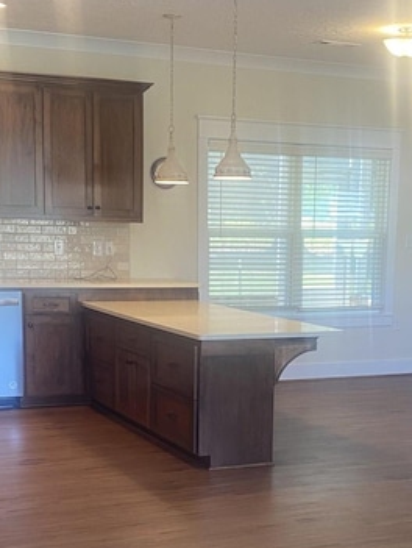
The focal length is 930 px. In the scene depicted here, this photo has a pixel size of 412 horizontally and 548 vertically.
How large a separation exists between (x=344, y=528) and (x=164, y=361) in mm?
1758

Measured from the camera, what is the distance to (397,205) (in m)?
8.77

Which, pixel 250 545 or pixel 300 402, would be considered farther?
pixel 300 402

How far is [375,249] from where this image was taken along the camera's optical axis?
875 cm

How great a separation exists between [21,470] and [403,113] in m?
5.27

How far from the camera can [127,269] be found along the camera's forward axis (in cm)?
786

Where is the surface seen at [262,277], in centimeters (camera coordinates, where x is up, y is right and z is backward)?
(-4, 51, -833)

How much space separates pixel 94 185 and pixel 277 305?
2026mm

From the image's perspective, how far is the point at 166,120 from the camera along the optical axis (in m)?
7.94

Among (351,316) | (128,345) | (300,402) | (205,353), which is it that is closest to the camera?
(205,353)

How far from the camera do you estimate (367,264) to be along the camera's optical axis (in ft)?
28.6

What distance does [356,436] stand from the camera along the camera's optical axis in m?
6.10

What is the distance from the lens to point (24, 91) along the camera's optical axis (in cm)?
722

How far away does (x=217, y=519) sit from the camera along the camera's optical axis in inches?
170

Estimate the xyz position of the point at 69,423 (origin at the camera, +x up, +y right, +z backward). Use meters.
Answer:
(-1.05, -0.95, -6.49)

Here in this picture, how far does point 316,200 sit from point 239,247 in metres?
0.85

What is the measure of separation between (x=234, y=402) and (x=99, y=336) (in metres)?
1.91

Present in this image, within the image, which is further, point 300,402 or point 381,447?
point 300,402

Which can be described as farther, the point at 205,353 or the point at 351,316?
the point at 351,316

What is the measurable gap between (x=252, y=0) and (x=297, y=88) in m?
2.41

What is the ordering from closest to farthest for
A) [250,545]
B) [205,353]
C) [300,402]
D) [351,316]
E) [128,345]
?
[250,545] → [205,353] → [128,345] → [300,402] → [351,316]

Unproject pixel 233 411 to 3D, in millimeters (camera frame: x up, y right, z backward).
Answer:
(-768, 153, -5172)

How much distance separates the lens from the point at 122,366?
6296mm
